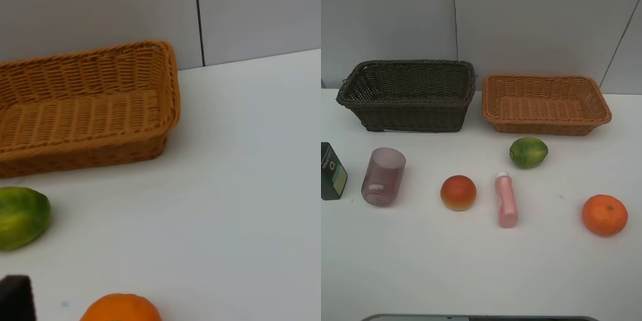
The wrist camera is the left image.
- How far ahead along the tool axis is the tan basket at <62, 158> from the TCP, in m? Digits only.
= 0.381
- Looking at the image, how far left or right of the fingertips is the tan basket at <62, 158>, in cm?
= left: 14.4
